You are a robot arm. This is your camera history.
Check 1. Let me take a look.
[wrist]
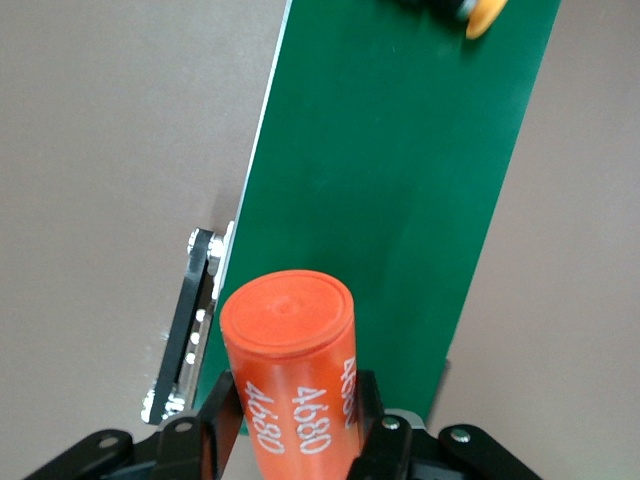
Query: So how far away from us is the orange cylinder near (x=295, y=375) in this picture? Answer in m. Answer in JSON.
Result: {"value_m": 0.120}
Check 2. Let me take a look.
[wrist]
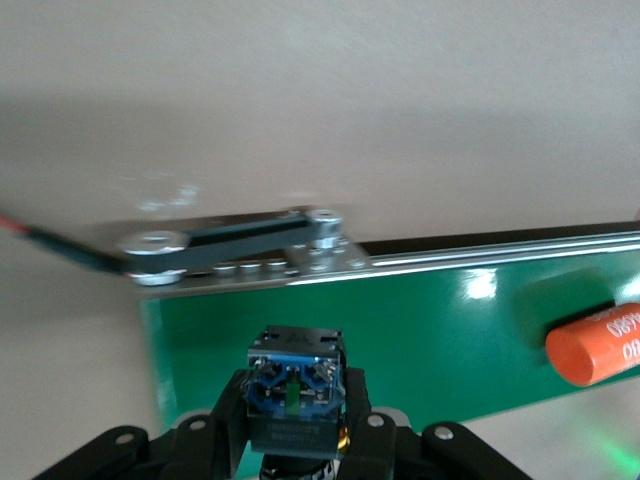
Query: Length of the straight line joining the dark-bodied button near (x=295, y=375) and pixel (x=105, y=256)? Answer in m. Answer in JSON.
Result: {"value_m": 0.176}
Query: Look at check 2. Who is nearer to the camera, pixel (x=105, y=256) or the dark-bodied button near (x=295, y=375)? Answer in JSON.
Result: {"value": "dark-bodied button near (x=295, y=375)"}
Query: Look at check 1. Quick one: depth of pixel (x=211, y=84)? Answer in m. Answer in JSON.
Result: {"value_m": 0.271}
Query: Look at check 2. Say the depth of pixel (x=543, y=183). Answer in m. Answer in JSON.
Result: {"value_m": 0.344}
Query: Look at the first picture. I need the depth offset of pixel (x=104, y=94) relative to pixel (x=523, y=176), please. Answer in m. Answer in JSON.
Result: {"value_m": -0.048}
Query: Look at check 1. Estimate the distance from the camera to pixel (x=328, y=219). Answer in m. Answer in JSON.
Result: {"value_m": 0.225}
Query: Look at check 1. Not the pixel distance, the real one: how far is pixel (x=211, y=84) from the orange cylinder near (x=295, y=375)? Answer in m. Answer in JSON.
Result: {"value_m": 0.226}
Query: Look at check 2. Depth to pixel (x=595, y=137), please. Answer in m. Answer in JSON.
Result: {"value_m": 0.342}
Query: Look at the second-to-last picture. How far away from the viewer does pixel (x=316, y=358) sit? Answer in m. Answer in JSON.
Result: {"value_m": 0.119}
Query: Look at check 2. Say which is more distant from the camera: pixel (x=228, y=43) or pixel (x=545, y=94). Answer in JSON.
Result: {"value": "pixel (x=545, y=94)"}
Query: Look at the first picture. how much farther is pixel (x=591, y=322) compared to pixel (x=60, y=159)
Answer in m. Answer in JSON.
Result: {"value_m": 0.074}
